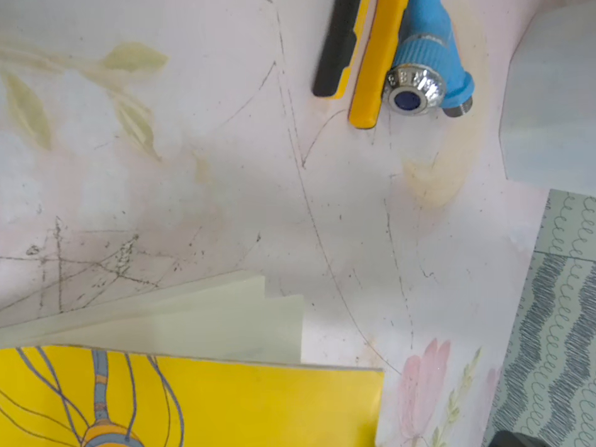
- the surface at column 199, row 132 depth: 7in.
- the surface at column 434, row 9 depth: 11in.
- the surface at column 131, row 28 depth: 6in.
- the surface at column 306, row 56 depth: 9in.
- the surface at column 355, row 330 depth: 12in.
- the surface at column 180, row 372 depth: 5in.
